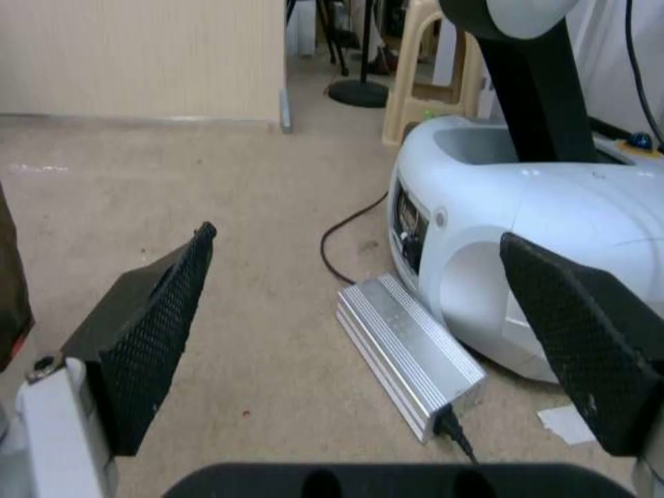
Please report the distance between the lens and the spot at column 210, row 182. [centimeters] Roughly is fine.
101
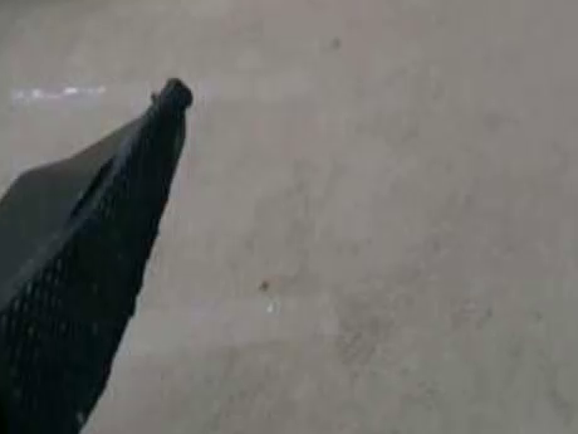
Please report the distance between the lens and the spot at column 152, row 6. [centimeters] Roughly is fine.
121
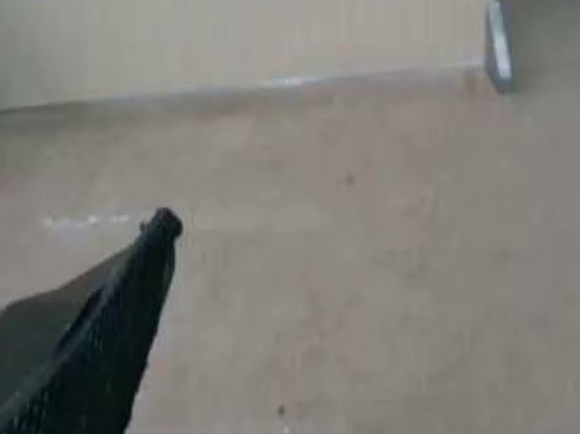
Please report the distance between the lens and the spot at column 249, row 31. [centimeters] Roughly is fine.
138
